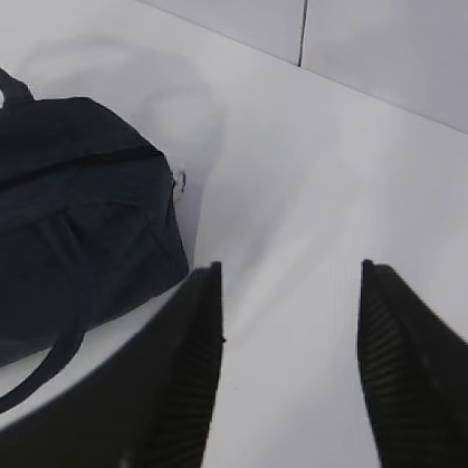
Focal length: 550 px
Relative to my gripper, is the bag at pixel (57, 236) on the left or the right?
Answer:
left
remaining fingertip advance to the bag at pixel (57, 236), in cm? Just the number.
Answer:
20.2
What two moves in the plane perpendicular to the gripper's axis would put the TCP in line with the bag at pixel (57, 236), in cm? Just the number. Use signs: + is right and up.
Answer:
[-13.9, -9.5]
